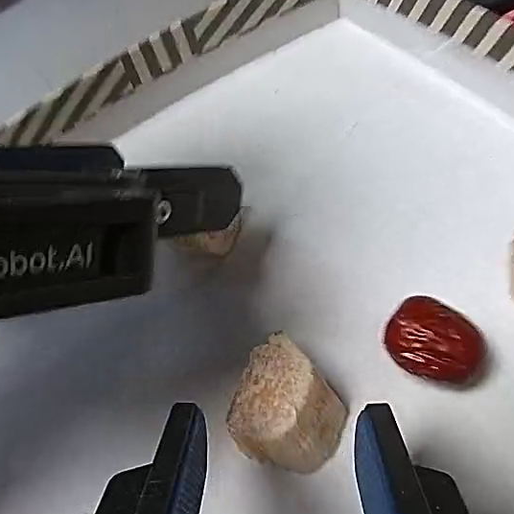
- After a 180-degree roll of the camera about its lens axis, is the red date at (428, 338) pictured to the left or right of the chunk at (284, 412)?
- Left.
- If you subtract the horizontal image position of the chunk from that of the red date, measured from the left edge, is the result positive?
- Yes.
